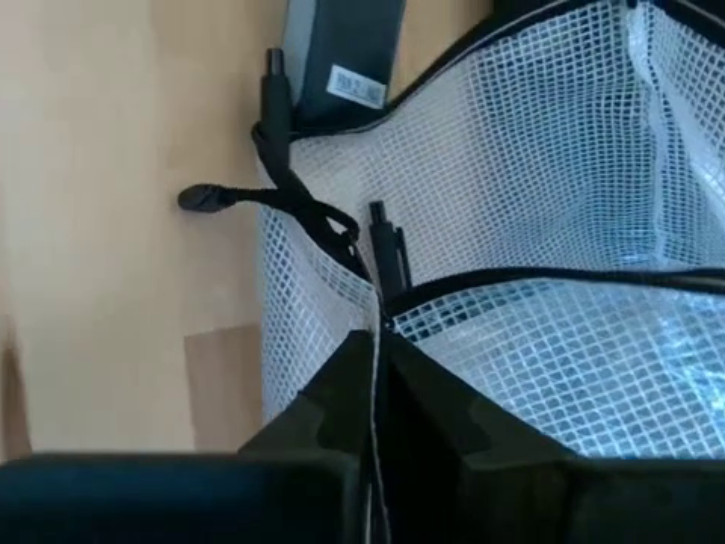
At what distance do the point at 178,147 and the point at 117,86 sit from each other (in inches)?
0.93

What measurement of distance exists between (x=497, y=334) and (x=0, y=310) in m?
0.143

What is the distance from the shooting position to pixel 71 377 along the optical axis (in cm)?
12.3

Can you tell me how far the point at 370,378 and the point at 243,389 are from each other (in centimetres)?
9.5

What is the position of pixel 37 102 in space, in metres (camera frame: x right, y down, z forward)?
(-0.083, -0.043, 0.120)

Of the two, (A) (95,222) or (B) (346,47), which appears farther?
(B) (346,47)

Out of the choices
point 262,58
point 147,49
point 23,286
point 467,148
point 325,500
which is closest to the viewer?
point 325,500

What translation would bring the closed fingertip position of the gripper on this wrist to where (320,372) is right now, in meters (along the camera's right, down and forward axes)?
(-0.010, -0.002, -0.027)

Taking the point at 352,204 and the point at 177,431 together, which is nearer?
the point at 177,431

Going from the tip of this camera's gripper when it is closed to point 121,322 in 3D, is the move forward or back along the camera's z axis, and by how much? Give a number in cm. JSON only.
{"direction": "forward", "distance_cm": 2.4}

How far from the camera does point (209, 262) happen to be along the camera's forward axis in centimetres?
15.6

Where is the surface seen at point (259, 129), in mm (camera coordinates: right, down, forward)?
(-34, -46, 157)

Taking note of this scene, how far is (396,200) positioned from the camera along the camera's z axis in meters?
0.201

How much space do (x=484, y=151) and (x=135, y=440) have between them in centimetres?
17.1

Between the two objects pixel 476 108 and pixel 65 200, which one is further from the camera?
pixel 476 108

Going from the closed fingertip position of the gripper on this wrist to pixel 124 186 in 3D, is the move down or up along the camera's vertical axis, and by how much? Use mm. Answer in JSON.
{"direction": "up", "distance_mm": 43}

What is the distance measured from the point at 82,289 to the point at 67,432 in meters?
0.037

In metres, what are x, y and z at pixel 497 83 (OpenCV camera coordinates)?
(0.054, -0.076, 0.202)

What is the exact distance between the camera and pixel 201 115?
15.6 cm

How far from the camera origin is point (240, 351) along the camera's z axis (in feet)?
0.536

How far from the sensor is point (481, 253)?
0.217m

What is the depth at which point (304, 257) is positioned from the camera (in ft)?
0.428

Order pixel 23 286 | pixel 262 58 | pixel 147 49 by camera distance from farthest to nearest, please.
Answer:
pixel 262 58, pixel 147 49, pixel 23 286

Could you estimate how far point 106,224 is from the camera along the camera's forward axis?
0.132m

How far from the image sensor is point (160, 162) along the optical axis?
144 mm

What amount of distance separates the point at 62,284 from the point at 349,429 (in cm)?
9.8

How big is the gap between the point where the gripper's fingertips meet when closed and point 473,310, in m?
0.067
